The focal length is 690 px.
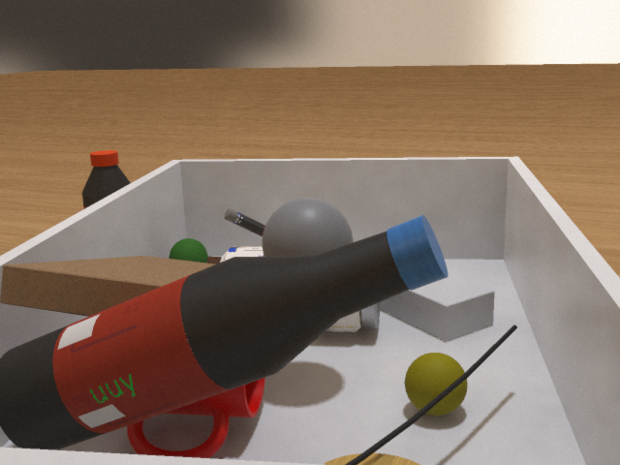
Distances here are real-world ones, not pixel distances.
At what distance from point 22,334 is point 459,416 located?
310 millimetres

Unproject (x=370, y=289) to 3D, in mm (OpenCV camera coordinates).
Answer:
(27, 25, 307)

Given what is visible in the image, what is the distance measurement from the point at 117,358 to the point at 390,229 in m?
0.141

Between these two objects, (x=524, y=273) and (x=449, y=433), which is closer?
(x=449, y=433)

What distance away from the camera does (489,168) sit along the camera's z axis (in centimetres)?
76.9

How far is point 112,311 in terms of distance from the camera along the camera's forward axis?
34.4cm

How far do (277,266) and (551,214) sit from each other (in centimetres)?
29.7

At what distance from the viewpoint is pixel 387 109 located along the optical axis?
91.58 inches

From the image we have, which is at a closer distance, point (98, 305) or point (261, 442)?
point (98, 305)

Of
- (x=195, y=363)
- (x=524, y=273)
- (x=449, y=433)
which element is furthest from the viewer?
(x=524, y=273)

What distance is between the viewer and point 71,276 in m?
0.401

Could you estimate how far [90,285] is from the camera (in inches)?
15.67

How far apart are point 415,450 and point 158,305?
8.19 inches

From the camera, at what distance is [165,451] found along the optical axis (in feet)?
1.422

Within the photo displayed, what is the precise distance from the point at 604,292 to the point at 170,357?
0.239 m

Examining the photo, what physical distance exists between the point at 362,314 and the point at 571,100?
2.100 meters

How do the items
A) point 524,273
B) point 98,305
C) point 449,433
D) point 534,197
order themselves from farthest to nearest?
point 524,273
point 534,197
point 449,433
point 98,305

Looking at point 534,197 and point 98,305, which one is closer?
point 98,305

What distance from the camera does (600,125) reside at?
5.954 feet

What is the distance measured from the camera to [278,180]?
80.7 cm

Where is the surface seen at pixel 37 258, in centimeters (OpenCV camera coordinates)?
(-19.8, 1.9, 50.4)

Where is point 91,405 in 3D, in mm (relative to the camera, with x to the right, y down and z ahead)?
(-105, 83, 334)

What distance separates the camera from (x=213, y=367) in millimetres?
317
